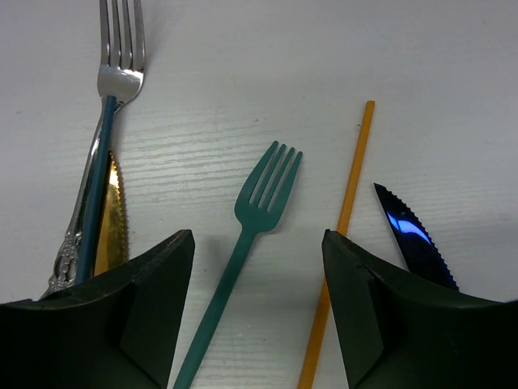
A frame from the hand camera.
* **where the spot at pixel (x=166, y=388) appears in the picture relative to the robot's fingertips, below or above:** Below.
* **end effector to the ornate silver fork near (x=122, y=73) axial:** 8.5 cm.
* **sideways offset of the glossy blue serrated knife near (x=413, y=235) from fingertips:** 7.9 cm to the right.
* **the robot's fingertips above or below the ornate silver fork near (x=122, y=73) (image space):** Below.
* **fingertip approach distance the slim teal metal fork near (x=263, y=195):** 2.3 cm.
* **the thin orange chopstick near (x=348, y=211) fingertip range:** 5.1 cm.
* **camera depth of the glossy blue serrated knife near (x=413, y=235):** 15.9 cm.
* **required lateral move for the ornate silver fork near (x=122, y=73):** Left.
